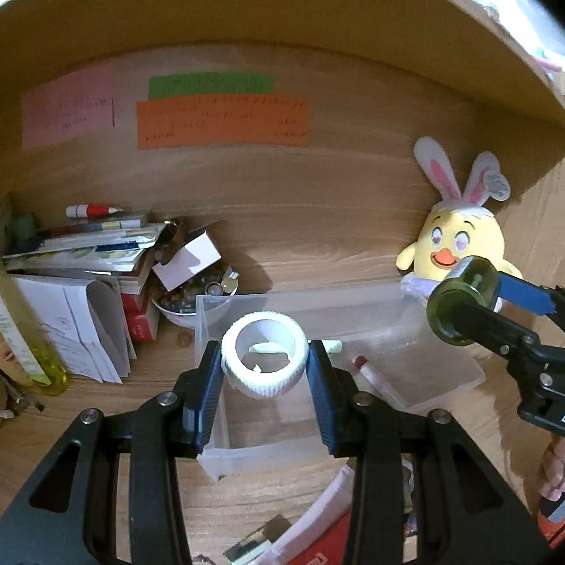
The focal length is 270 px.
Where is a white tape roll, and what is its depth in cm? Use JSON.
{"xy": [253, 328], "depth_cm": 12.2}
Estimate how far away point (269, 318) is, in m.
0.12
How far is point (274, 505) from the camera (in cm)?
16.2
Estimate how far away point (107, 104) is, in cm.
22.3
